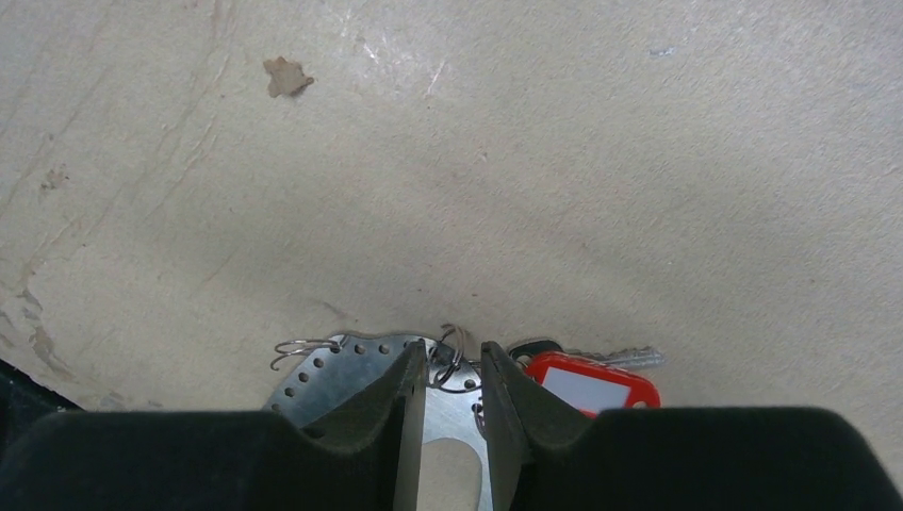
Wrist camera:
> How far ahead of your fingertips is the red-tagged key, counting only the way the gripper faces (centimeters)? Digits only.
0.5
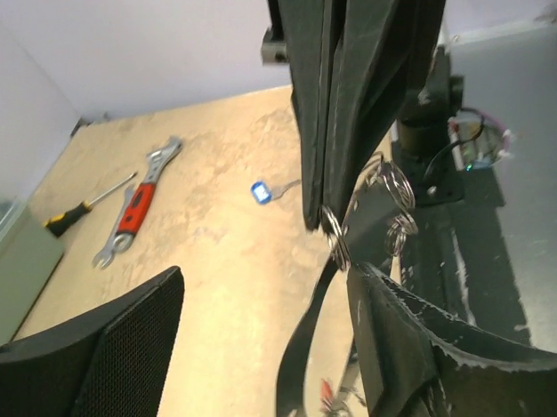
> How far ahead of your fingertips is the silver key seen at (278, 190), counting only the way the gripper faces (centimeters)? Digits only.
31.9
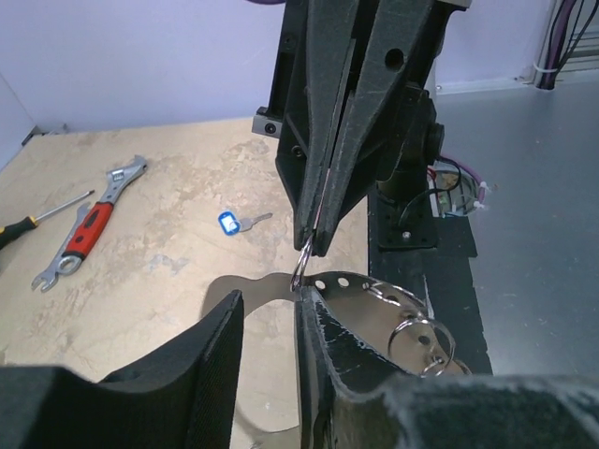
> How far ahead of your fingertips is the blue tag, counting only the way the gripper faces (centimeters)? Digits only.
29.9
